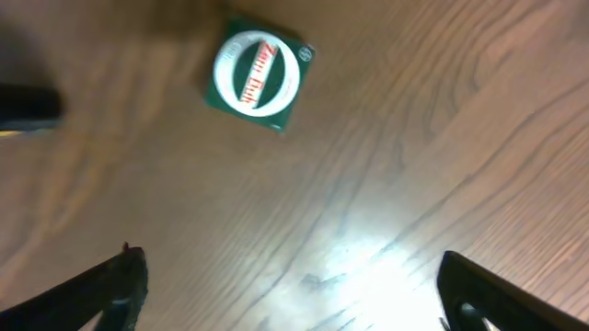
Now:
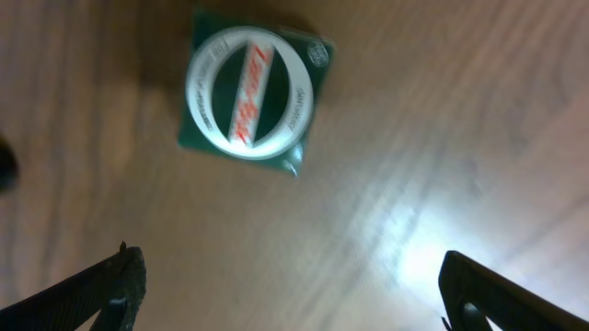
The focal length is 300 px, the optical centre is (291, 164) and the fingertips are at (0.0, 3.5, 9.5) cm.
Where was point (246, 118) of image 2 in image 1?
[253, 89]
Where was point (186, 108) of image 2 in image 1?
[213, 76]
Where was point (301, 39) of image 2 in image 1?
[295, 45]
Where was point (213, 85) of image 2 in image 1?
[235, 64]
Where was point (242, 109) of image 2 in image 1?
[252, 83]
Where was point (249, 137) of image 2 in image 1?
[254, 101]
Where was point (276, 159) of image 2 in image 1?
[270, 119]
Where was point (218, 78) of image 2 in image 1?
[239, 60]
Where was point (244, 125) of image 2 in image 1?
[251, 93]
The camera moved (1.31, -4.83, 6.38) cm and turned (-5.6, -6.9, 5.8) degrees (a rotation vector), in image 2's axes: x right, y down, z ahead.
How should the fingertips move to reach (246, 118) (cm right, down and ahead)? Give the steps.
Match in image 1: (253, 89)
Lens distortion: small
Corrected for the turn = (253, 89) rotated by (5.6, 6.9, -5.8) degrees = (280, 60)
Disparity in y = 60 − 118 = -58 px
Pixels from centre = 60 − 164 = -104 px
Depth = (focal length × move down − pixels from centre × move ahead) ÷ disparity = (300 × (-4.83) − (-104) × 6.38) ÷ (-58) = (-1449 − (-663.52)) ÷ (-58) = -785.48 ÷ (-58) = 13.5 cm
Right of the camera = (x − centre x) × depth ÷ focal length = (246 − 291) × 13.5 ÷ 300 = -2.0 cm
Down from the camera = (y − centre y) × depth ÷ focal length = (118 − 164) × 13.5 ÷ 300 = -2.1 cm
Offset = (right, down, depth) − fingertips = (-2.0, -2.1, 13.5) − (0.0, 3.5, 9.5) = (-2.0, -5.6, 4.0) cm
Would the fingertips close on that exact spot? no
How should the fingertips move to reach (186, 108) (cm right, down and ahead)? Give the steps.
Match in image 1: (213, 76)
Lens distortion: small
Corrected for the turn = (213, 76) rotated by (5.6, 6.9, -5.8) degrees = (239, 53)
Disparity in y = 53 − 108 = -55 px
Pixels from centre = 53 − 164 = -111 px
Depth = (focal length × move down − pixels from centre × move ahead) ÷ disparity = (300 × (-4.83) − (-111) × 6.38) ÷ (-55) = (-1449 − (-708.18)) ÷ (-55) = -740.82 ÷ (-55) = 13.5 cm
Right of the camera = (x − centre x) × depth ÷ focal length = (186 − 291) × 13.5 ÷ 300 = -4.7 cm
Down from the camera = (y − centre y) × depth ÷ focal length = (108 − 164) × 13.5 ÷ 300 = -2.5 cm
Offset = (right, down, depth) − fingertips = (-4.7, -2.5, 13.5) − (0.0, 3.5, 9.5) = (-4.7, -6.0, 4.0) cm
Would the fingertips close on that exact spot? no
